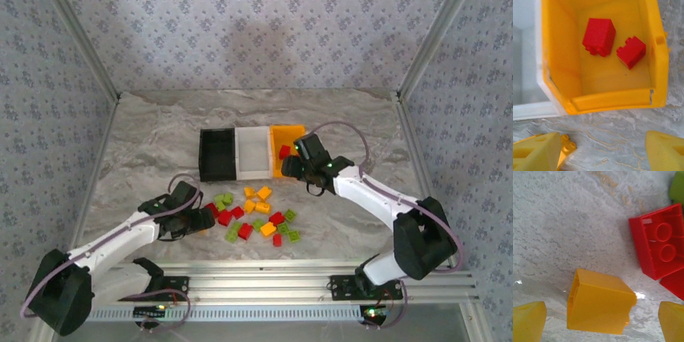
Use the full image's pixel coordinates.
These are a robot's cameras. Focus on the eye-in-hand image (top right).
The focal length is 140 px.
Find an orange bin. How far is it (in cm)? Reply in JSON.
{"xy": [654, 53], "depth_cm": 12.0}
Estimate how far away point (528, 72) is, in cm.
25.1
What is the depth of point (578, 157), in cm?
20.7
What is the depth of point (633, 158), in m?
0.184
